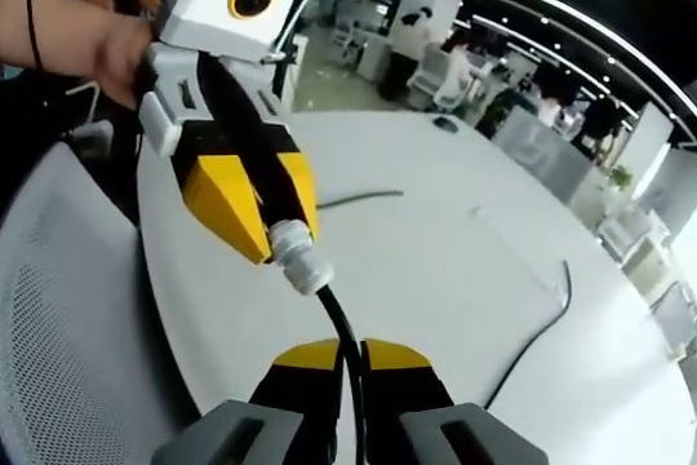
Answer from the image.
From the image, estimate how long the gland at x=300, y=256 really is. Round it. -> 3 cm
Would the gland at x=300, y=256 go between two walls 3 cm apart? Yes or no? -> yes
